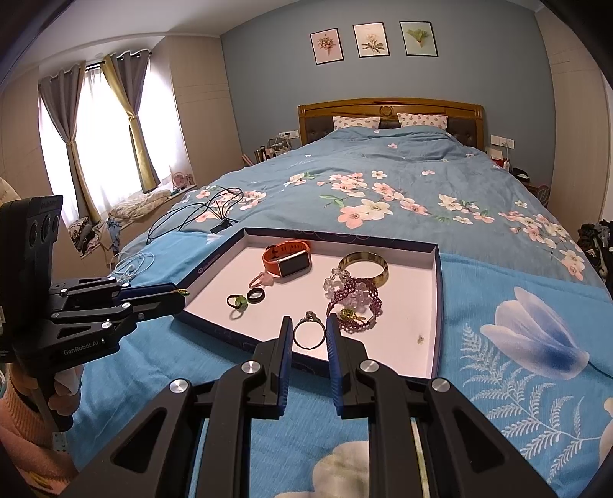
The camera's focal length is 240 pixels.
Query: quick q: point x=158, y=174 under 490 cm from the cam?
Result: yes
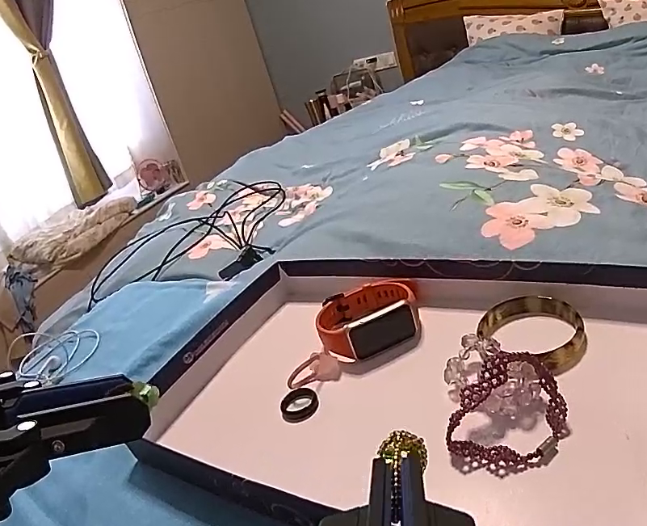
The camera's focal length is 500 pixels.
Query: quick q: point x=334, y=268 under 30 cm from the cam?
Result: no
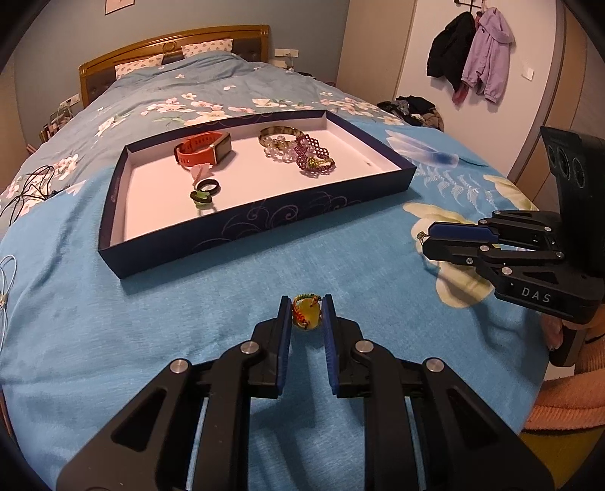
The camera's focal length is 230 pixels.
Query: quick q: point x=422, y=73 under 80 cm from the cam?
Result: no
